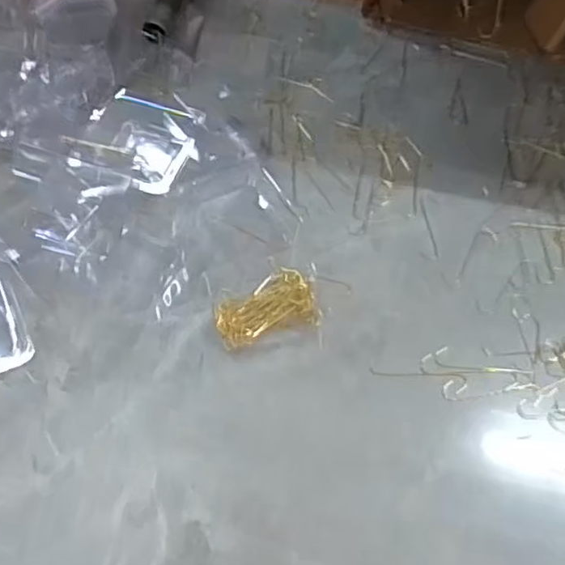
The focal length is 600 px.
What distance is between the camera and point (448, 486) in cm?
35.3

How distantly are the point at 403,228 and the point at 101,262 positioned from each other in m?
0.227

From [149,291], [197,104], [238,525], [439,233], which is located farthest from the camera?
[197,104]

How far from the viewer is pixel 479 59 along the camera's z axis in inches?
23.65

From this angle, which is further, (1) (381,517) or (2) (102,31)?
(2) (102,31)

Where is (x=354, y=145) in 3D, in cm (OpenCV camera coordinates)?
(5.9, -11.4, 52.4)

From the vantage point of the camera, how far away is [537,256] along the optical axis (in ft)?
1.515

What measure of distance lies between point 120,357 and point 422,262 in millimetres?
227

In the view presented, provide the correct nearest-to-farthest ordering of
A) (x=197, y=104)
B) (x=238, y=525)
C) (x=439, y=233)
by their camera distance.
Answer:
(x=238, y=525)
(x=439, y=233)
(x=197, y=104)

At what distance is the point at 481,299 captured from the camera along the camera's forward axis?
1.423ft

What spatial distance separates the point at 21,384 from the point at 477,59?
0.500 metres

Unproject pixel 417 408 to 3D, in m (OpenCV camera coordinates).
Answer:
(0.085, 0.081, 0.381)

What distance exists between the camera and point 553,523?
344 millimetres

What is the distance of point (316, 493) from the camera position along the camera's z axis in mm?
345

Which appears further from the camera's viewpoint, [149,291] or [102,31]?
[102,31]

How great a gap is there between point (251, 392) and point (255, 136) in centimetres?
23.8

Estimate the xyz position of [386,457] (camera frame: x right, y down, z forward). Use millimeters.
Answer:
(63, 107, 361)

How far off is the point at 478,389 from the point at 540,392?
0.040 metres

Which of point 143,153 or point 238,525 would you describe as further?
point 143,153

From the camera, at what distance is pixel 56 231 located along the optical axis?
43.8 centimetres

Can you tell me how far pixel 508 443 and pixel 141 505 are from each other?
0.226m

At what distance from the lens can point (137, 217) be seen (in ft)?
1.496

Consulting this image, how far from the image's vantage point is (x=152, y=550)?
0.318m
